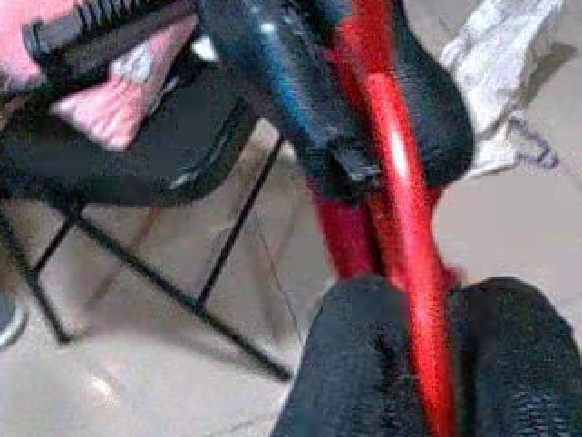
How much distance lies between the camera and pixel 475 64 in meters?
1.370

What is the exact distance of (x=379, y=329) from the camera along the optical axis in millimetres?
75

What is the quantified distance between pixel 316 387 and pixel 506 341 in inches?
0.76

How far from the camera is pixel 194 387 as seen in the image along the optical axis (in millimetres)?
1131

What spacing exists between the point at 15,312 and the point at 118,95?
543 millimetres

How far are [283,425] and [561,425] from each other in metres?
0.025

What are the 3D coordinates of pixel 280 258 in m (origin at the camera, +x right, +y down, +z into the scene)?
(-0.015, 0.070, 1.271)

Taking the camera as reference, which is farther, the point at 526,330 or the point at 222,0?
the point at 222,0

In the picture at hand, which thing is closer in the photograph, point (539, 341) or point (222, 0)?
point (539, 341)

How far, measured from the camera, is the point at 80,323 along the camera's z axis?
4.205 feet

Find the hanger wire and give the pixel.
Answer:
(416,320)

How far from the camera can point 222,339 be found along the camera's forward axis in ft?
3.887

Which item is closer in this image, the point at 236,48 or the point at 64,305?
the point at 236,48

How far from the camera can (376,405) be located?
64 mm

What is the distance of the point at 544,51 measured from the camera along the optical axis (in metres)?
1.377

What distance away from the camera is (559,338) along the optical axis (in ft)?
0.231

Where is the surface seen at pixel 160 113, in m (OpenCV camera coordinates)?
(-0.168, -0.137, 1.001)
